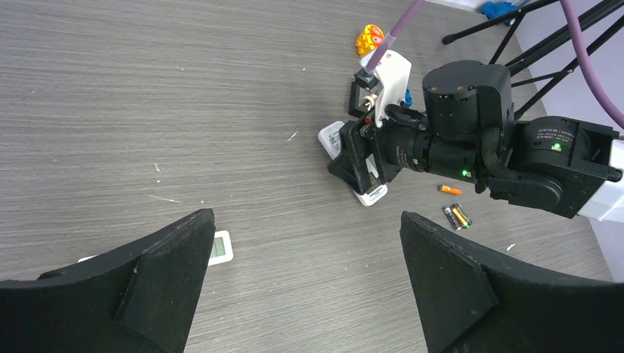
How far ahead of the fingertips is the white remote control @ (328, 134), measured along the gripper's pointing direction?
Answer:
26.9 centimeters
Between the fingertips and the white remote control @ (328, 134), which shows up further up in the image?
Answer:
the white remote control @ (328, 134)
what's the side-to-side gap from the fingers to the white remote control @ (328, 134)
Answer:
right 2.9 centimeters
